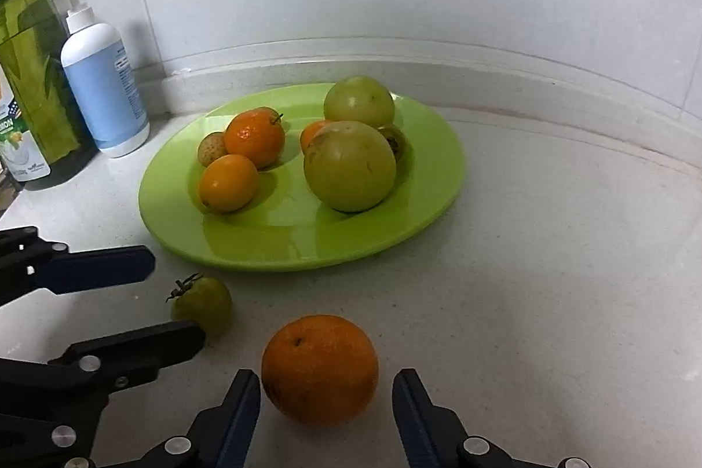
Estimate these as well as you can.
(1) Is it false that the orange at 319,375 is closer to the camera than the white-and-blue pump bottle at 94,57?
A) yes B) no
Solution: B) no
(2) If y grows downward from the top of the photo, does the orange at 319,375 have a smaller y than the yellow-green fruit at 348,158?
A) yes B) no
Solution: B) no
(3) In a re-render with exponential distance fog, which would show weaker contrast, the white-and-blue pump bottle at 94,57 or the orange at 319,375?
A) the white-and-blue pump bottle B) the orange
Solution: A) the white-and-blue pump bottle
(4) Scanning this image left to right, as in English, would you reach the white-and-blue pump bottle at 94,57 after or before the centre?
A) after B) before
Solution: B) before
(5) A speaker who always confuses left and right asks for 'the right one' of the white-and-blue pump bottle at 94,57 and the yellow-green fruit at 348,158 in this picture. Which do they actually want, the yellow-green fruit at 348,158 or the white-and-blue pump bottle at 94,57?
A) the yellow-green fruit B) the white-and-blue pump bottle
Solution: B) the white-and-blue pump bottle
